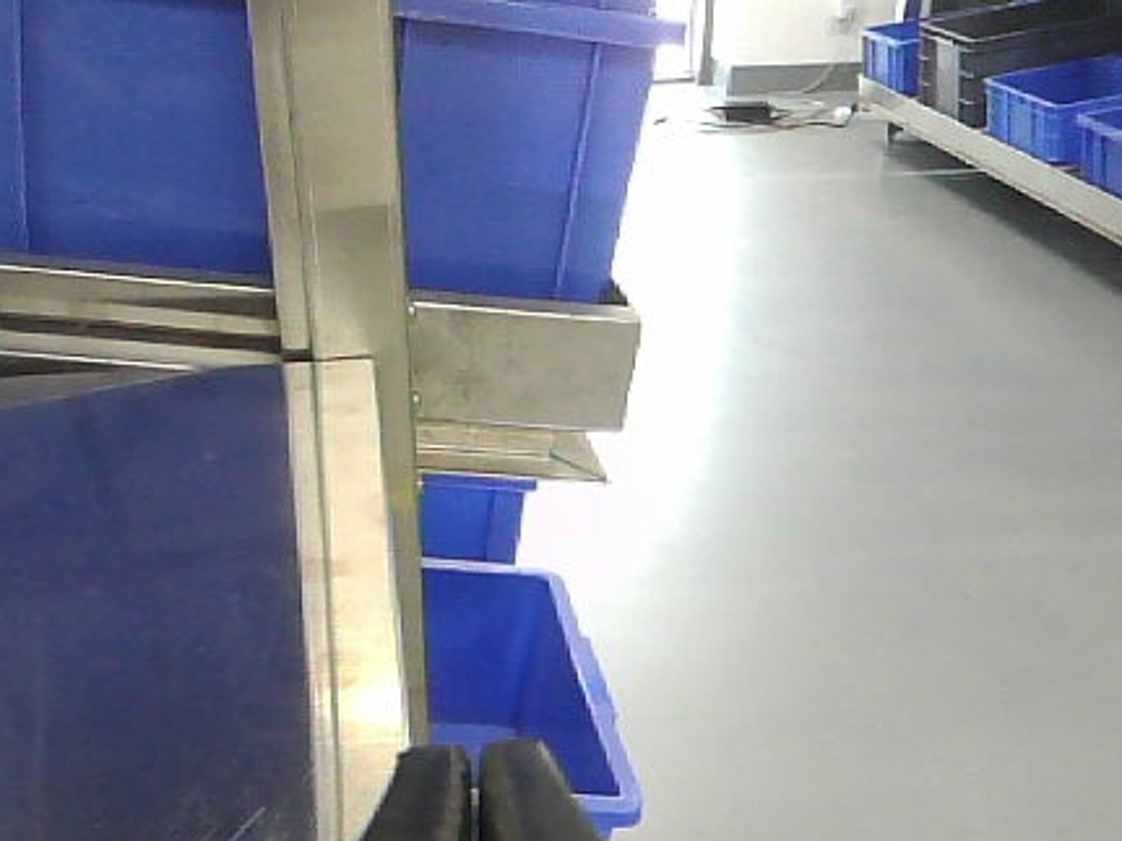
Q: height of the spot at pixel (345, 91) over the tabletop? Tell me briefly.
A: Its height is 131mm.
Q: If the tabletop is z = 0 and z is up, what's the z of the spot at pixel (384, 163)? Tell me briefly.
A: Its height is 99mm.
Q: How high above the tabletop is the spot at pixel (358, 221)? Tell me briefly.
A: It's 72mm up.
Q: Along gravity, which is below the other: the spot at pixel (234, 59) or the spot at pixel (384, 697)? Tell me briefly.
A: The spot at pixel (384, 697) is lower.
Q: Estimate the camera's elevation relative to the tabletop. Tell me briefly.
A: The camera is at 231mm.
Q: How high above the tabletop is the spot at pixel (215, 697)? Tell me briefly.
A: It's 0mm up.
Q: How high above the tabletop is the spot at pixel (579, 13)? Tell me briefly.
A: It's 152mm up.
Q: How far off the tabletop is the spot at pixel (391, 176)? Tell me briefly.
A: Its height is 93mm.
